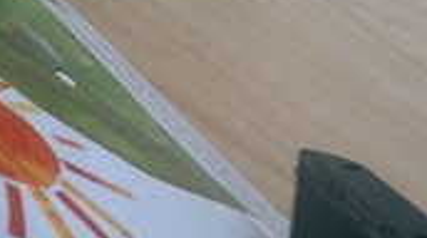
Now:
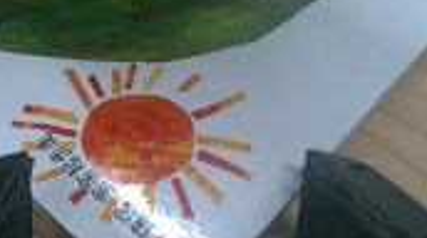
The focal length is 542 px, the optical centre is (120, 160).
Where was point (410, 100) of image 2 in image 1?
out of view
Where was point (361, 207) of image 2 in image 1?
on the gripper
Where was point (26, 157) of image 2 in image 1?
on the gripper
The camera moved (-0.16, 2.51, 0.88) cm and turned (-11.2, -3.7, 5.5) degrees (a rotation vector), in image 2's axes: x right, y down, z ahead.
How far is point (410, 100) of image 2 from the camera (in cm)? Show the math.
Match in image 1: out of view, so can't triangulate
Depth ≈ 12.6 cm
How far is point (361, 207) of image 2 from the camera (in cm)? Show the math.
Match in image 1: it moves with the camera, so can't triangulate
Depth ≈ 7.4 cm
